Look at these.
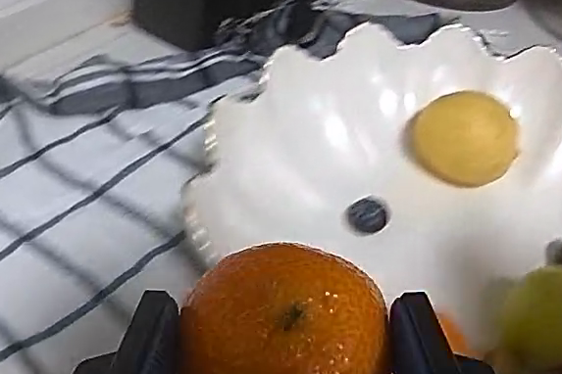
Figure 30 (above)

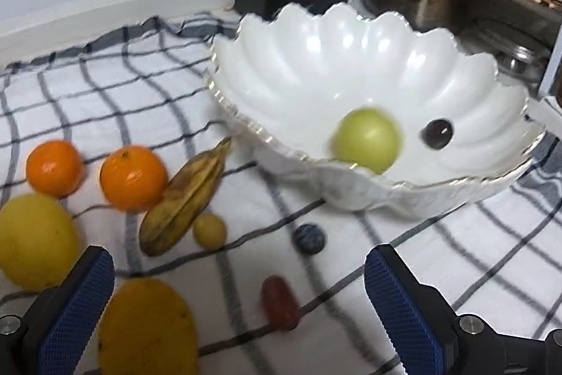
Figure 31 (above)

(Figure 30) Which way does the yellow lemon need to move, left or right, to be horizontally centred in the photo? left
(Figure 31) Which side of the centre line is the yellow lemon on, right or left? left
